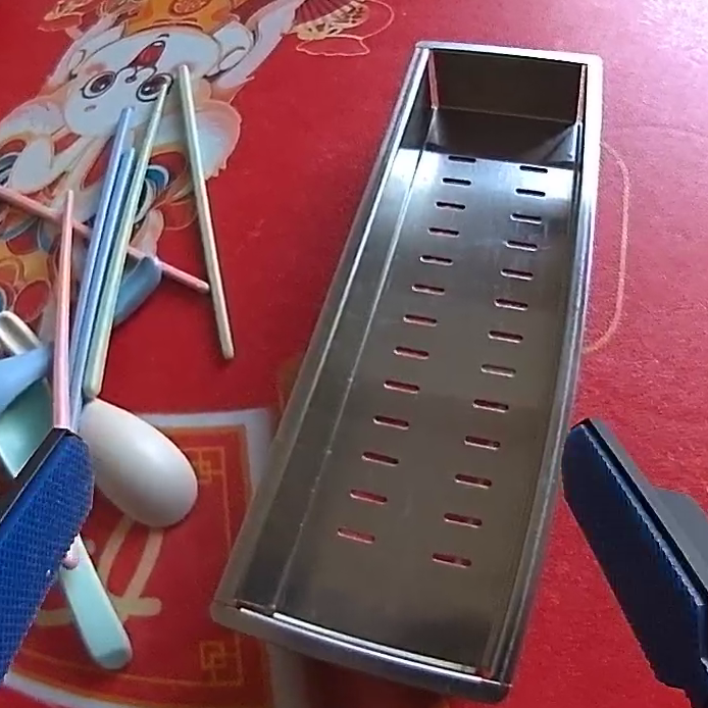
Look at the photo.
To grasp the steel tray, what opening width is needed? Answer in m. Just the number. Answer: 0.095
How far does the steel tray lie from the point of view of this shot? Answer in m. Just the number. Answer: 0.232
